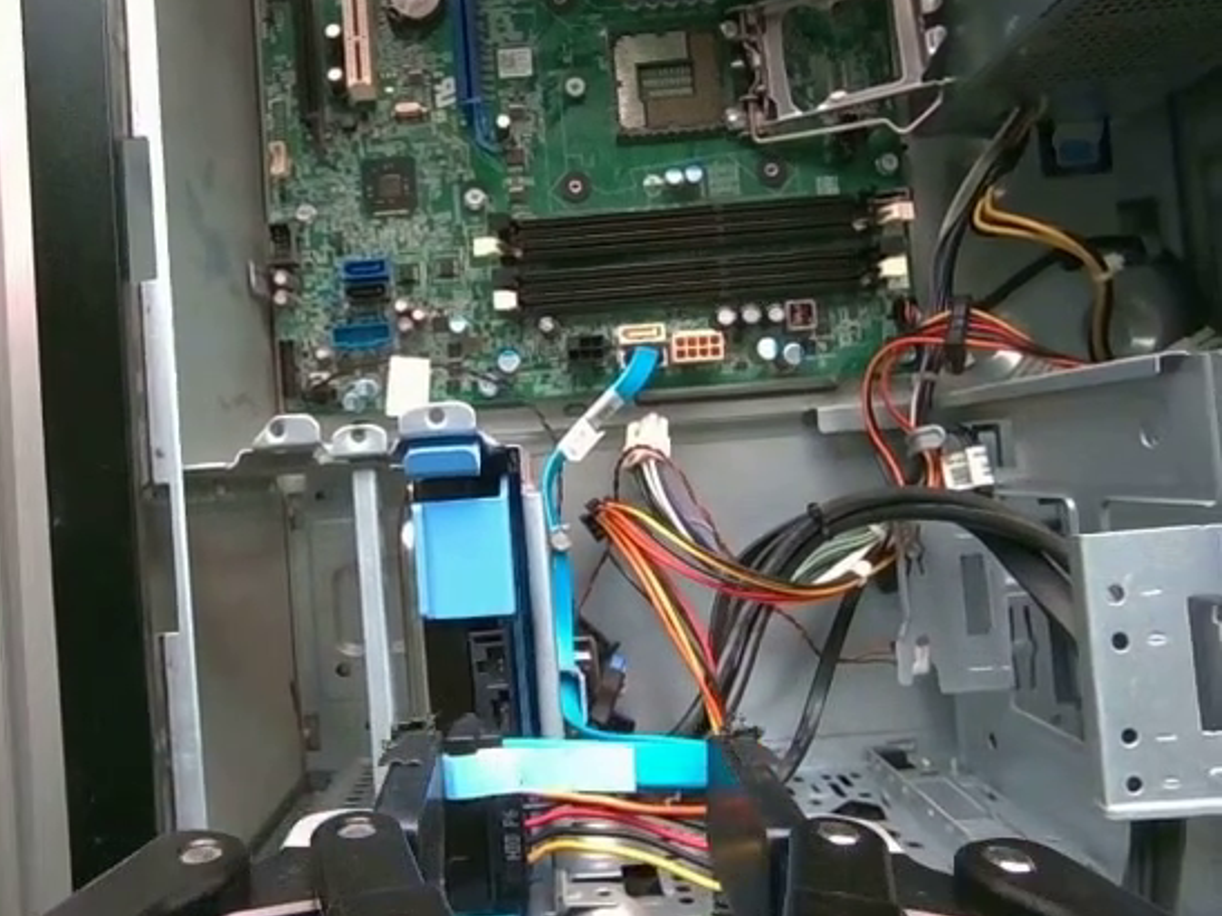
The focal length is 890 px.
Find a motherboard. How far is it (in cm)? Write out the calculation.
Position in the image: (568, 137)
Endpoints: (266, 151), (903, 151)
Size in the image = 903 − 266 = 637 px
Physical size ≈ 24.6 cm
Distance = focal length × physical size / size in the image = 890 × 24.6 / 637 = 34.4 cm
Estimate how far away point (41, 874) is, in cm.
36.2
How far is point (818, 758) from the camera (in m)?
0.343
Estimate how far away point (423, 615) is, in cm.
19.9
